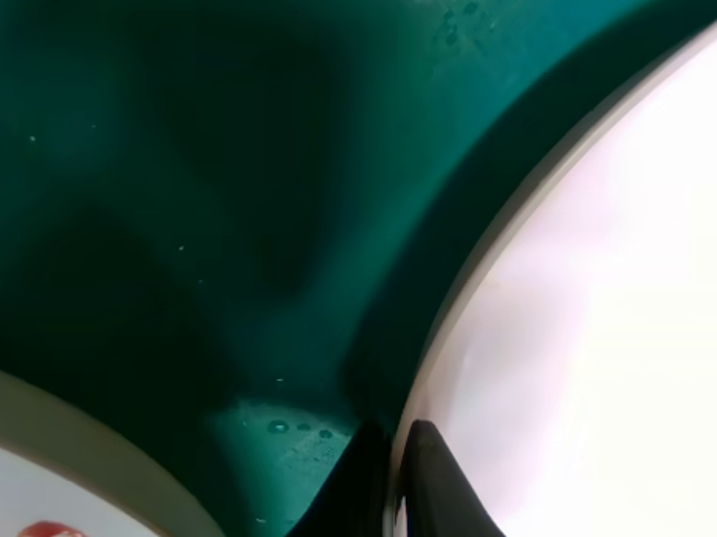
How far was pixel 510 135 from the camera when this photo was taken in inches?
3.27

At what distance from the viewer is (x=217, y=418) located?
0.096 metres

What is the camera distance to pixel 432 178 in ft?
0.266

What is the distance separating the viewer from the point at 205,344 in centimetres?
8.9

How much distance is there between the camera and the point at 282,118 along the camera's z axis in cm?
7.5

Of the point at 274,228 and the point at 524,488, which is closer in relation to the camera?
the point at 274,228

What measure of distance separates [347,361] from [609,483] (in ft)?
0.245

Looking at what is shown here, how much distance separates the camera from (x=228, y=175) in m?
0.078

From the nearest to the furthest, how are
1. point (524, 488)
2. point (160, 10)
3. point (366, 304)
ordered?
point (160, 10), point (366, 304), point (524, 488)

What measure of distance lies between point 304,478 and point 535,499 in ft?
0.178

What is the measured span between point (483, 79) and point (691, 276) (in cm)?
6.2

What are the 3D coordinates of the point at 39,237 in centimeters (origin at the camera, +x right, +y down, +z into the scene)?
(-4.8, -0.5, 7.9)

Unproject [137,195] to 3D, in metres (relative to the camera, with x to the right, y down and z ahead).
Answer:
(-0.033, -0.011, 0.078)

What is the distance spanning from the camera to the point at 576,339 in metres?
0.100

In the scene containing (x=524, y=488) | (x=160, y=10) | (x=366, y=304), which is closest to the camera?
(x=160, y=10)

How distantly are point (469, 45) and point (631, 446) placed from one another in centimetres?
9.7

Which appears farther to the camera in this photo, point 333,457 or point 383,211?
point 333,457

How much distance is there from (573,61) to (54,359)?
0.099 m

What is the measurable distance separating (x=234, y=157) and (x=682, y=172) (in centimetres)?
8.0

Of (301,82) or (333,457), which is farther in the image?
(333,457)

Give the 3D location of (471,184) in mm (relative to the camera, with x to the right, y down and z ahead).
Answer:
(20, -14, 85)

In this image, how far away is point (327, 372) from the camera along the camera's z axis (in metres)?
0.094

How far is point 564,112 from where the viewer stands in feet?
0.270
